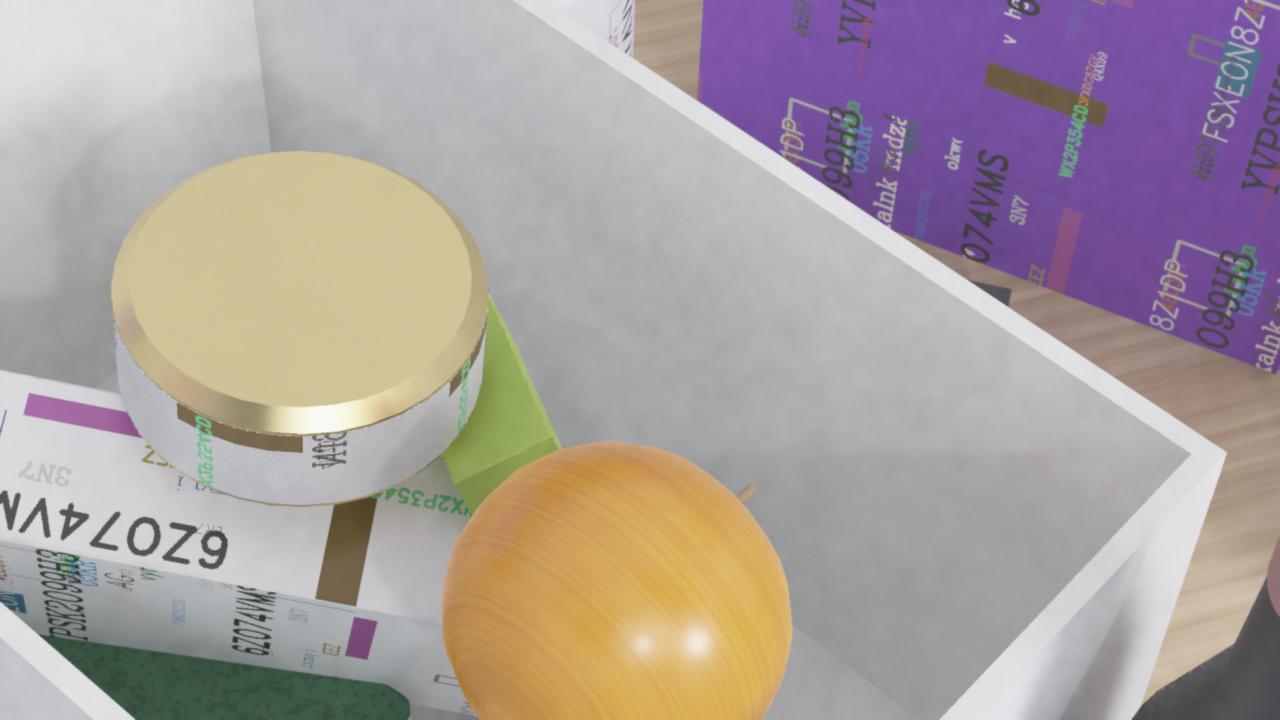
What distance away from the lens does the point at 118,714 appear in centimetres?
51.9

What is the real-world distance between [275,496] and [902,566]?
162 millimetres

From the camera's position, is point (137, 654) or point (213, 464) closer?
point (213, 464)

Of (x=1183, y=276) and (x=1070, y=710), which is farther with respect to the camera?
(x=1183, y=276)

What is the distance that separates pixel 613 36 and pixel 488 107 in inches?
2.93

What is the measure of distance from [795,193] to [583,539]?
119mm

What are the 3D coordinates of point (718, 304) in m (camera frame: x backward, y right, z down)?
(-0.657, 0.019, -0.013)

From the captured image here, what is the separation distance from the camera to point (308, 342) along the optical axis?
602mm

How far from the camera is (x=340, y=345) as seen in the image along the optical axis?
1.975 feet

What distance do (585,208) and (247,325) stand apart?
0.348 feet

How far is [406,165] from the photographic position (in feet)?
2.377

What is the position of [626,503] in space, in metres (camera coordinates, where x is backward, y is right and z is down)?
(-0.527, -0.003, 0.028)

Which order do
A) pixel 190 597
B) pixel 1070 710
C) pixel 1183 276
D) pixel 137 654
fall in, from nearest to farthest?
pixel 1070 710 → pixel 190 597 → pixel 137 654 → pixel 1183 276

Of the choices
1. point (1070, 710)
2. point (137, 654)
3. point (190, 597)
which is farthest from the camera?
point (137, 654)

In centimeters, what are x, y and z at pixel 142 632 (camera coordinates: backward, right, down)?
(-67.6, -12.4, 6.8)

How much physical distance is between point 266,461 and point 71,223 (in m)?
0.152

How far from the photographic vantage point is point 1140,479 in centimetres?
58.1

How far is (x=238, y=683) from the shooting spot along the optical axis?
68.7 centimetres

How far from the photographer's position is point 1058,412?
1.926ft

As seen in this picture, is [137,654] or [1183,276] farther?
[1183,276]

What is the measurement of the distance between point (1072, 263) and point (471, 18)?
0.224 metres

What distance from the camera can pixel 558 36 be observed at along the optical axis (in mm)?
634

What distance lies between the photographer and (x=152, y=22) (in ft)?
2.294
